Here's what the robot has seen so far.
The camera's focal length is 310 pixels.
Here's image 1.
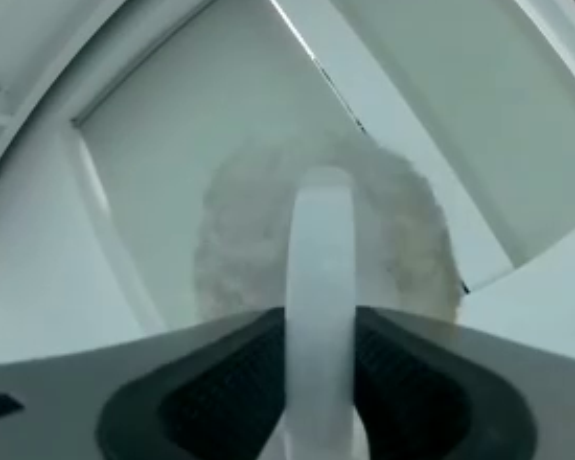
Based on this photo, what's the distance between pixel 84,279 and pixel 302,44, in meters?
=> around 1.70 meters
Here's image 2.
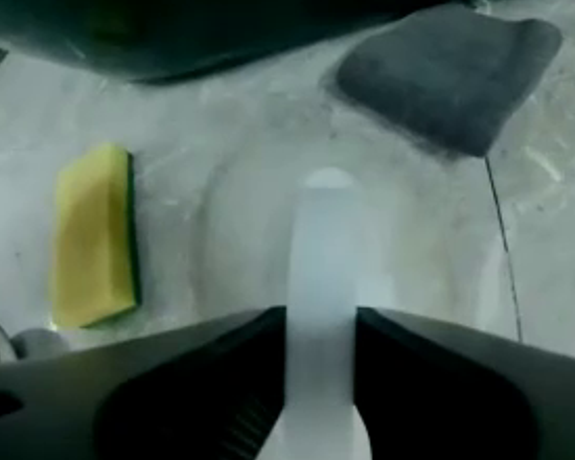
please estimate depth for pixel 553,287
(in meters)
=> around 0.15 meters
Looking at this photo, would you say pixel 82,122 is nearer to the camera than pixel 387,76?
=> nope
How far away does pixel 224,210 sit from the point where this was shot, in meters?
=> around 0.23 meters
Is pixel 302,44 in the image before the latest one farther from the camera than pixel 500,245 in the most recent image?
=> yep
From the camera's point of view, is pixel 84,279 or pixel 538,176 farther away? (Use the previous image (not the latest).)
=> pixel 84,279
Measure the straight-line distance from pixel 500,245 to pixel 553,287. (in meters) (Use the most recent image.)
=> around 0.04 meters
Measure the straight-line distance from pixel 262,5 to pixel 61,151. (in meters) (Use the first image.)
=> around 1.40 meters
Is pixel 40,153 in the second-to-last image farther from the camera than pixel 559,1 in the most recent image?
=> yep
